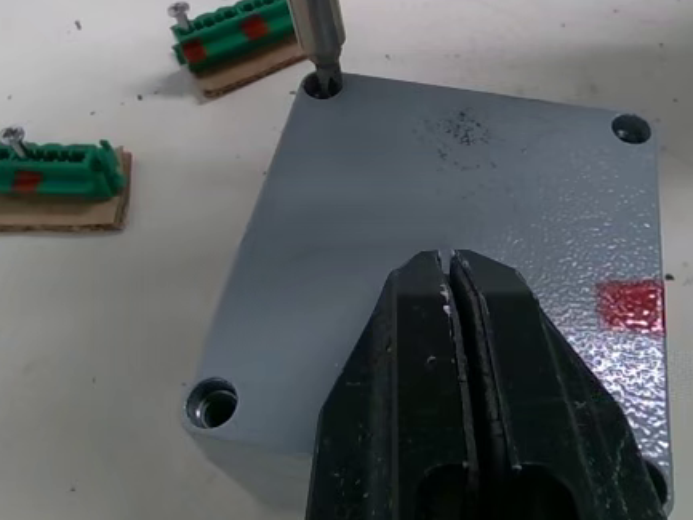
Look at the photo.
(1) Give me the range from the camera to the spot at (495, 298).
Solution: Close to 0.086 m.
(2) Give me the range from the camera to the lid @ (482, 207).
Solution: Close to 0.109 m.
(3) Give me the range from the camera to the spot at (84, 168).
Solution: Close to 0.174 m.
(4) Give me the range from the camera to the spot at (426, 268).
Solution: Close to 0.097 m.
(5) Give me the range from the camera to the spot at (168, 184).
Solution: Close to 0.190 m.
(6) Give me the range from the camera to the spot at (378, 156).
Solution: Close to 0.120 m.
